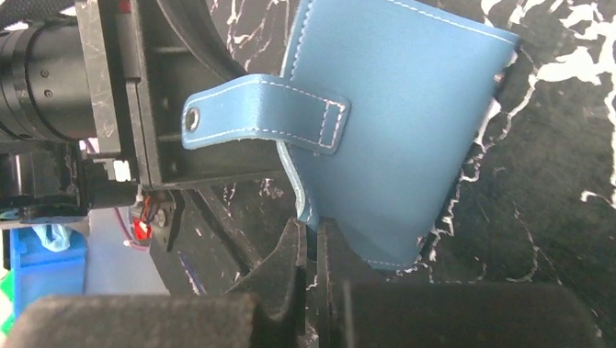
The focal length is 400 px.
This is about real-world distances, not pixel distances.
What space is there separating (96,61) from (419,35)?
13.5 centimetres

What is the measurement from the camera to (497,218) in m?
0.153

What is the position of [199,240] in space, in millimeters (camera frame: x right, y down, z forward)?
(-101, 62, 378)

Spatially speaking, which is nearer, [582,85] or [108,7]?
[582,85]

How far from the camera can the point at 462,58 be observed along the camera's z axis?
5.69 inches

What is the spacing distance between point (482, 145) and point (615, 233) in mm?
54

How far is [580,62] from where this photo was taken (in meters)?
0.128

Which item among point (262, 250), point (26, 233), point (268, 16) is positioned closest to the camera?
point (268, 16)

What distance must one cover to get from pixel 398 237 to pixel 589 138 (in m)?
0.079

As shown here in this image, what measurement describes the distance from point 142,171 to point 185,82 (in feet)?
0.149

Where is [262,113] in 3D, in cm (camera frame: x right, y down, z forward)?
(-1.6, -2.1, 14.1)

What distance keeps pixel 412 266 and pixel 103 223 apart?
61.9 centimetres

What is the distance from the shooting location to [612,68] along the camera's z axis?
0.398 ft

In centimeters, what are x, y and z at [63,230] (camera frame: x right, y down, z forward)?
(-45.7, 10.5, 75.7)

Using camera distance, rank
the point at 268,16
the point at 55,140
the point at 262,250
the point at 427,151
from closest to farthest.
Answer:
the point at 427,151 < the point at 55,140 < the point at 268,16 < the point at 262,250

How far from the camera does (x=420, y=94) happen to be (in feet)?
0.490

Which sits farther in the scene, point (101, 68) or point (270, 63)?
point (270, 63)

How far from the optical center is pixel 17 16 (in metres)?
0.195

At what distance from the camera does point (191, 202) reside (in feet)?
1.283

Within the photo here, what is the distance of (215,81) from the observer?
0.187m

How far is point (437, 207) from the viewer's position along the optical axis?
0.166 metres

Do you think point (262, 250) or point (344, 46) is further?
point (262, 250)

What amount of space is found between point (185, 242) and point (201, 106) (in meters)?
0.274
